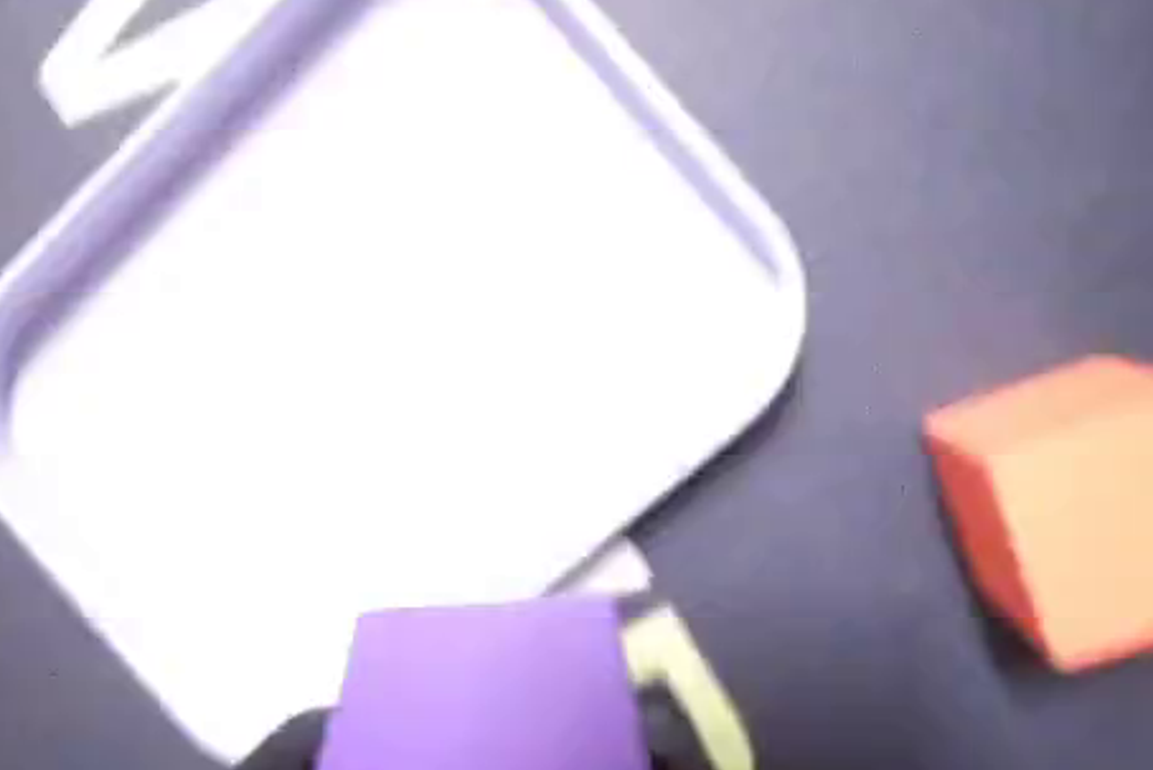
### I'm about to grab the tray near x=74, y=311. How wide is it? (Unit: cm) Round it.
11 cm

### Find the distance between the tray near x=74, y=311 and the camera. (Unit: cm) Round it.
14 cm

